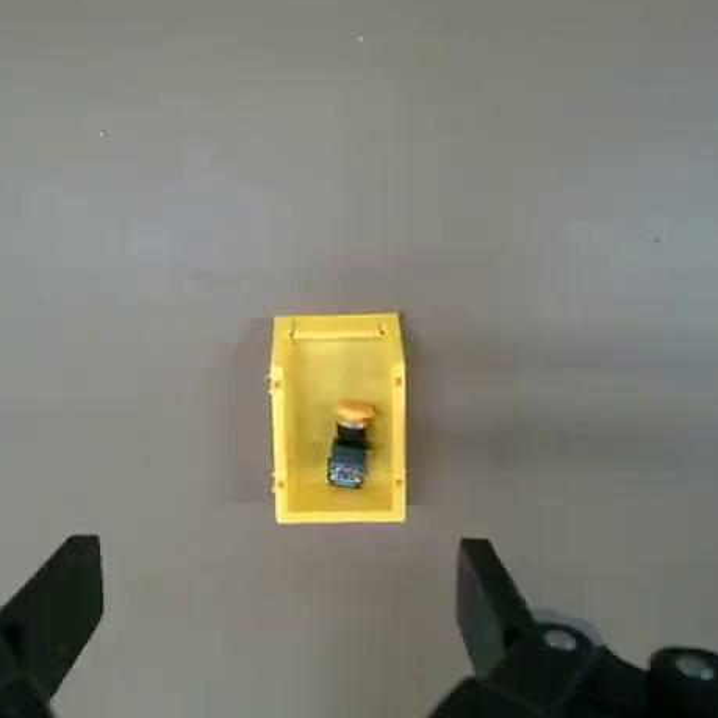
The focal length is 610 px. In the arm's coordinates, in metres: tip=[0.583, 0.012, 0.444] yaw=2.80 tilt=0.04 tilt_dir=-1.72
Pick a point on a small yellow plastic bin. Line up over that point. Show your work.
Small yellow plastic bin: at (340, 507)
Going straight down, the gripper lands at: (318, 363)
Offset right in the image ≈ 0.021 m
Offset up in the image ≈ -0.127 m
Image right, in the arm's axes = (cos(yaw), sin(yaw)) = (cos(2.80), sin(2.80)) = (-0.942, 0.335)
Image up, in the arm's axes = (-sin(yaw), cos(yaw)) = (-0.335, -0.942)
Move = offset right × image right + offset up × image up = 0.021 × (-0.942, 0.335) + (-0.127) × (-0.335, -0.942) = (0.023, 0.127) m
New position = tip + move = (0.583, 0.012) + (0.023, 0.127) = (0.606, 0.139) m
Length of the move = √(0.023² + 0.127²) = 0.129 m
Lined up already (within 0.02 m)? 0.129 ≥ 0.02, so no
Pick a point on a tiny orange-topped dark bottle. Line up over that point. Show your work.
Tiny orange-topped dark bottle: at (348, 445)
Going straight down, the gripper lands at: (318, 363)
Offset right in the image ≈ 0.028 m
Offset up in the image ≈ -0.077 m
Image right, in the arm's axes = (cos(yaw), sin(yaw)) = (cos(2.80), sin(2.80)) = (-0.942, 0.335)
Image up, in the arm's axes = (-sin(yaw), cos(yaw)) = (-0.335, -0.942)
Move = offset right × image right + offset up × image up = 0.028 × (-0.942, 0.335) + (-0.077) × (-0.335, -0.942) = (-0.001, 0.082) m
New position = tip + move = (0.583, 0.012) + (-0.001, 0.082) = (0.582, 0.094) m
Length of the move = √((-0.001)² + 0.082²) = 0.082 m
Lined up already (within 0.02 m)? 0.082 ≥ 0.02, so no
